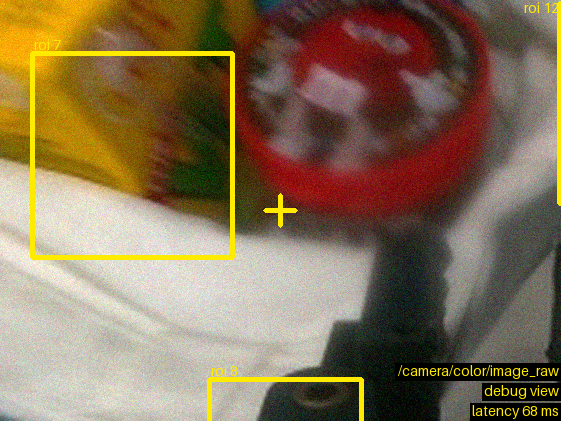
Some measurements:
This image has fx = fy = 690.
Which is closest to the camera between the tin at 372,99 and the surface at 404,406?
The surface at 404,406
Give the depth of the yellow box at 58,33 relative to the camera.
Approximately 0.144 meters
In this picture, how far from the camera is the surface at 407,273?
Approximately 0.088 meters
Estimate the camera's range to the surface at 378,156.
Approximately 0.155 meters
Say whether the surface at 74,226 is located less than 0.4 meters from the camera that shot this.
Yes
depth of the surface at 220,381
Approximately 0.166 meters
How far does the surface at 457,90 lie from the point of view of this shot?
Approximately 0.160 meters
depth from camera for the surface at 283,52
Approximately 0.177 meters
